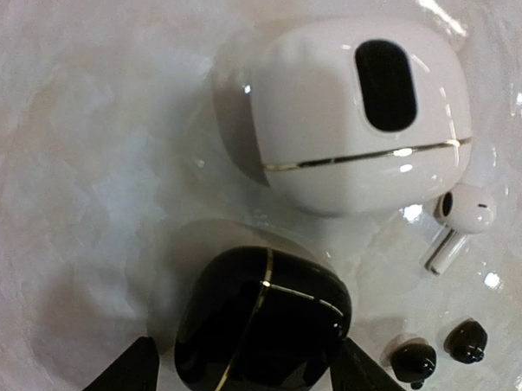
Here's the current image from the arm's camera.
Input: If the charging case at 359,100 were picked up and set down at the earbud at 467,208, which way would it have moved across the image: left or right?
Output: Right
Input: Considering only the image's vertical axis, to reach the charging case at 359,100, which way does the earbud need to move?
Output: Up
